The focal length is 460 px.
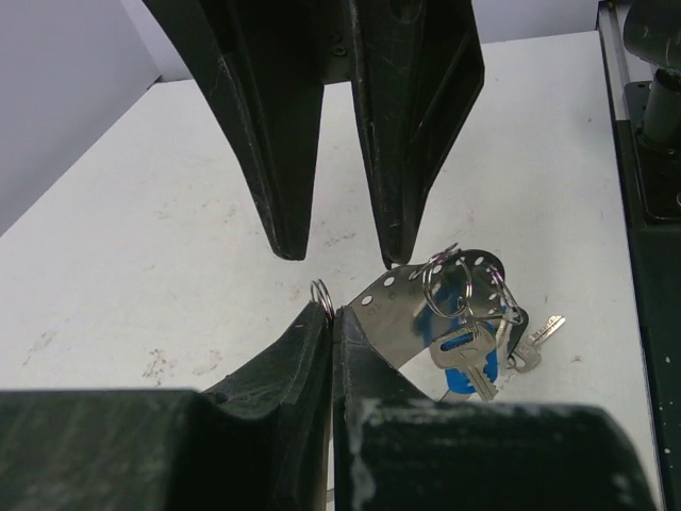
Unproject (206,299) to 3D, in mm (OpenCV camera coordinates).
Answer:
(-120, 40, 417)

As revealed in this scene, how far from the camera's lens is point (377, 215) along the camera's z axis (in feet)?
0.481

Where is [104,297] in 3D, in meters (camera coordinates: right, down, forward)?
(-0.233, 0.042, 0.457)

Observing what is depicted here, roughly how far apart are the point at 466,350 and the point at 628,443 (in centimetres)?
14.0

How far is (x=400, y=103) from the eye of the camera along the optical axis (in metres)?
0.129

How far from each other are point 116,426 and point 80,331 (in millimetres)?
465

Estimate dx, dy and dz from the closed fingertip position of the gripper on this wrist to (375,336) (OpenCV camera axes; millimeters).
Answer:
(15, 9, 9)

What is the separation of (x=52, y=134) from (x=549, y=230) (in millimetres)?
715

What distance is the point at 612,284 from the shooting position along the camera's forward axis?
32.0 cm

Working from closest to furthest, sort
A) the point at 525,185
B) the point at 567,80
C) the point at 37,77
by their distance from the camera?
the point at 525,185 < the point at 567,80 < the point at 37,77

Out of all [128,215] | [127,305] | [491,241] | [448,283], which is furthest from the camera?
[128,215]

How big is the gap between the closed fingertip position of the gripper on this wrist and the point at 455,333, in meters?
0.048

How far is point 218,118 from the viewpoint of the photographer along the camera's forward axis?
0.151 metres

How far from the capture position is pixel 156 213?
53.7cm

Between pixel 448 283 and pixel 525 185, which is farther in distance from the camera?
pixel 525 185

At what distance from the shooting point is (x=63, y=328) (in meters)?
0.442

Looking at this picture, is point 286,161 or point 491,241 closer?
point 286,161

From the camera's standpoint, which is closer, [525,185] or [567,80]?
[525,185]

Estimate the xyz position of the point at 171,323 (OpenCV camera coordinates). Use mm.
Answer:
(-149, 60, 409)

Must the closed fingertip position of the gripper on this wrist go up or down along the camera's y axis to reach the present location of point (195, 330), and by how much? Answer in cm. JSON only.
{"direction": "down", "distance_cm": 4.6}

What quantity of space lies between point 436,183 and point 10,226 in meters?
0.580

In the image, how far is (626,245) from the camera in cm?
33.8

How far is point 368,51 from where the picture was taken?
12.5 centimetres

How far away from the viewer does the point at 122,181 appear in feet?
1.999

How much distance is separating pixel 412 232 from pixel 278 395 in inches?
3.56

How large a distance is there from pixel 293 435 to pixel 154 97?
0.830 meters

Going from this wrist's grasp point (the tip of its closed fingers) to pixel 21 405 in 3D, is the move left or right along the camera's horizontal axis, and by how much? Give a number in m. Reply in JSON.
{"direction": "left", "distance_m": 0.021}
